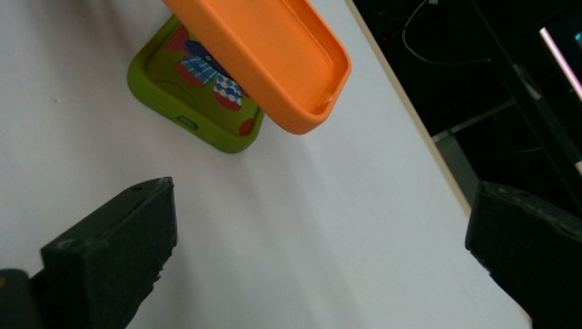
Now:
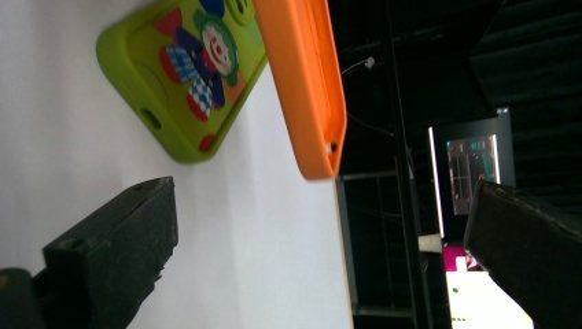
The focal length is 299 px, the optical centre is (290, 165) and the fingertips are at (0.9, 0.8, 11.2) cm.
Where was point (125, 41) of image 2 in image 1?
[143, 68]
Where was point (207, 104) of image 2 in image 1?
[236, 95]
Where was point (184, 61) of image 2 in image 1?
[201, 66]
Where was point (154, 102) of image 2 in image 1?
[183, 108]
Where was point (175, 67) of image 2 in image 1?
[194, 74]
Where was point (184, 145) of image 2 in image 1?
[225, 136]
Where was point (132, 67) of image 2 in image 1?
[154, 86]
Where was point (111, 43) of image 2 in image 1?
[133, 73]
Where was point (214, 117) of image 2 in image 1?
[247, 103]
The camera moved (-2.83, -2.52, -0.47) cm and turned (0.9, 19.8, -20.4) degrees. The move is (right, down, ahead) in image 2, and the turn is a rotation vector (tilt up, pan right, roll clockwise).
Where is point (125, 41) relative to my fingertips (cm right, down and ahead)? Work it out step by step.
Match in image 1: (143, 68)
Lens distortion: small
Corrected for the turn = (143, 68) rotated by (-0.9, -19.8, 20.4) degrees = (46, -28)
Shift in x = 46 − 125 = -79 px
Pixels from centre = 46 − 290 = -244 px
Depth = (focal length × move right − pixels from centre × move ahead) / shift = (299 × (-2.83) − (-244) × (-0.47)) / (-79) = (-846.17 − 114.68) / (-79) = -960.85 / (-79) = 12.2 cm
Right of the camera = (x − centre x) × depth / focal length = (125 − 290) × 12.2 / 299 = -6.7 cm
Down from the camera = (y − centre y) × depth / focal length = (41 − 165) × 12.2 / 299 = -5.1 cm
From the fingertips = (right, down, depth) − fingertips = (-6.7, -5.1, 12.2) − (0.9, 0.8, 11.2) = (-7.6, -5.9, 1.0) cm
Between the fingers? no
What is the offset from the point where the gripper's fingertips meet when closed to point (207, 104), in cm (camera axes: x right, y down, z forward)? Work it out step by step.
Match in image 1: (236, 95)
Lens distortion: small
Corrected for the turn = (236, 95) rotated by (-0.9, -19.8, 20.4) degrees = (152, 56)
Shift in x = 152 − 207 = -55 px
Pixels from centre = 152 − 290 = -138 px
Depth = (focal length × move right − pixels from centre × move ahead) / shift = (299 × (-2.83) − (-138) × (-0.47)) / (-55) = (-846.17 − 64.86) / (-55) = -911.03 / (-55) = 16.6 cm
Right of the camera = (x − centre x) × depth / focal length = (207 − 290) × 16.6 / 299 = -4.6 cm
Down from the camera = (y − centre y) × depth / focal length = (104 − 165) × 16.6 / 299 = -3.4 cm
From the fingertips = (right, down, depth) − fingertips = (-4.6, -3.4, 16.6) − (0.9, 0.8, 11.2) = (-5.5, -4.2, 5.4) cm
Between the fingers? no
